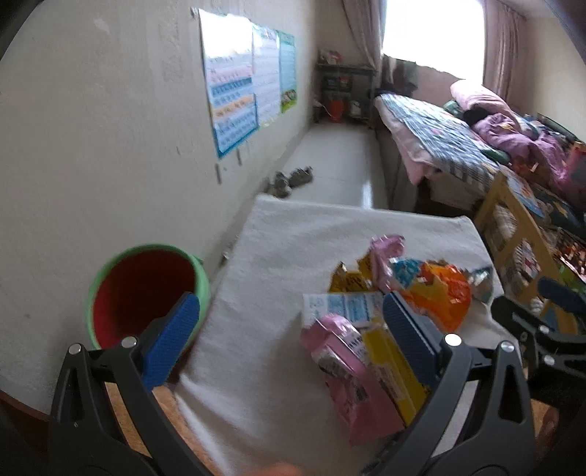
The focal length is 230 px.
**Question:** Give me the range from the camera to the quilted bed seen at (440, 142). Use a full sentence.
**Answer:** The z-distance from the camera to the quilted bed seen at (440, 142) is 28.0 in.

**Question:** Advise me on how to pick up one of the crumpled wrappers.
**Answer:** Pinch a raised fold gently between the fingertips and lift it straight up, since the wrapper is light and flexible.

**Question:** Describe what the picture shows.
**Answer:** A gripper's blue-tipped fingers reach over a white table holding a pile of colourful wrappers and a round bin, with a bed and a window in the room behind.

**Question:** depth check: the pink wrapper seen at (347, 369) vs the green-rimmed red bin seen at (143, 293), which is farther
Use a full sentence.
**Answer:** In terms of distance to the camera, between the pink wrapper seen at (347, 369) and the green-rimmed red bin seen at (143, 293) the larger belongs to the green-rimmed red bin.

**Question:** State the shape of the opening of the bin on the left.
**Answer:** The bin's opening is round.

